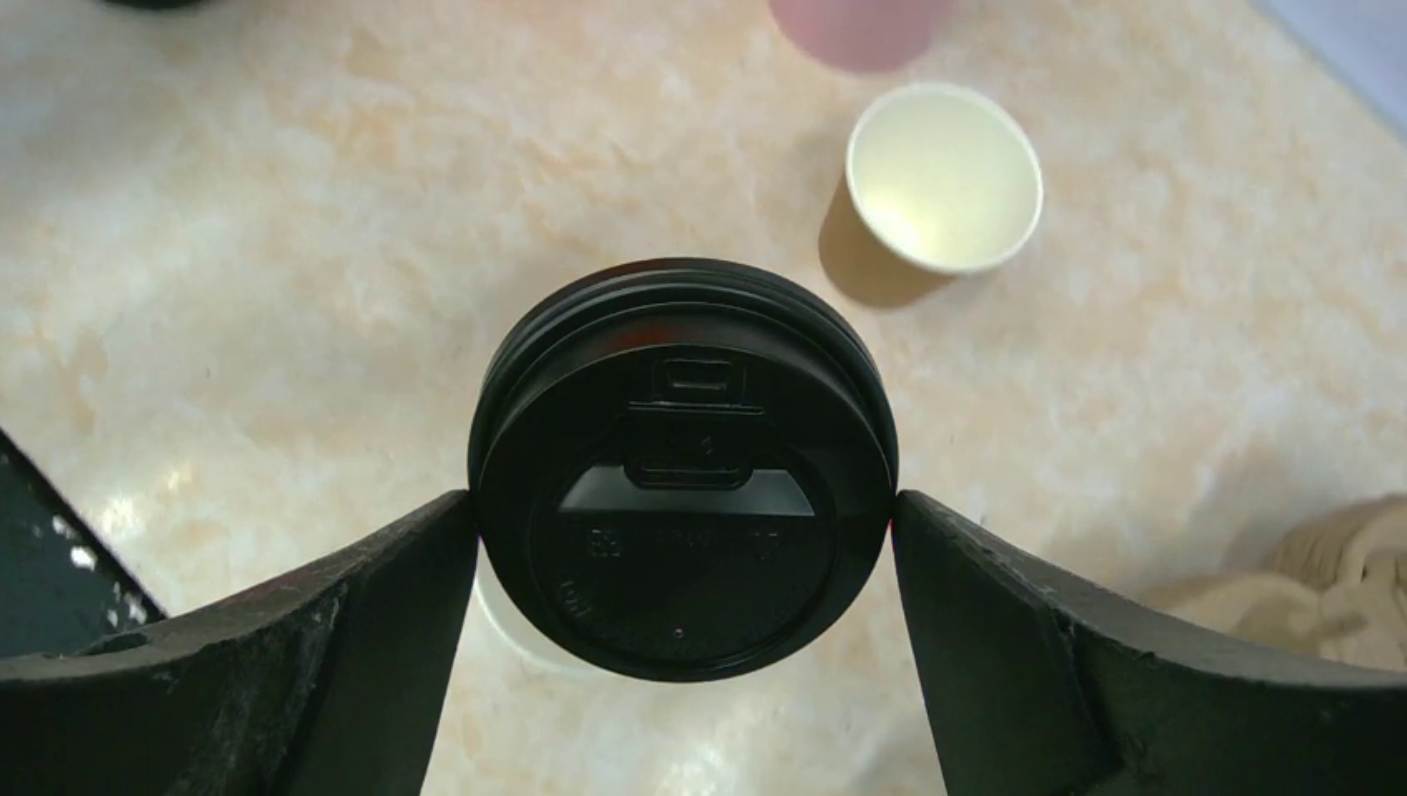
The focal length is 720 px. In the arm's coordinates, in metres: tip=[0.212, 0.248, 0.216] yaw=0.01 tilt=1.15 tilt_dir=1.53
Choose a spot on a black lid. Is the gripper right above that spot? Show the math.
Black lid: pixel (686, 448)
Spot straight below the gripper: (684, 501)
Error right in the image ~ -0.002 m
Error up in the image ~ 0.006 m
Image right, in the arm's axes = (cos(yaw), sin(yaw)) = (cos(0.01), sin(0.01)) = (1.000, 0.010)
Image up, in the arm's axes = (-sin(yaw), cos(yaw)) = (-0.010, 1.000)
Move = error right * image right + error up * image up = -0.002 * (1.000, 0.010) + 0.006 * (-0.010, 1.000) = (-0.002, 0.006) m
New position = tip + move = (0.212, 0.248) + (-0.002, 0.006) = (0.210, 0.254) m
Length of the move = sqrt((-0.002)**2 + 0.006**2) = 0.006 m
Lined up (within 0.02 m)? 0.006 < 0.02, so yes
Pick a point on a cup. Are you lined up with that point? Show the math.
Cup: pixel (944, 189)
Spot straight below the gripper: (684, 501)
Error right in the image ~ 0.140 m
Error up in the image ~ 0.174 m
Image right, in the arm's axes = (cos(yaw), sin(yaw)) = (cos(0.01), sin(0.01)) = (1.000, 0.010)
Image up, in the arm's axes = (-sin(yaw), cos(yaw)) = (-0.010, 1.000)
Move = error right * image right + error up * image up = 0.140 * (1.000, 0.010) + 0.174 * (-0.010, 1.000) = (0.138, 0.175) m
New position = tip + move = (0.212, 0.248) + (0.138, 0.175) = (0.350, 0.423) m
Length of the move = sqrt(0.138**2 + 0.175**2) = 0.223 m
Lined up (within 0.02 m)? 0.223 >= 0.02, so no
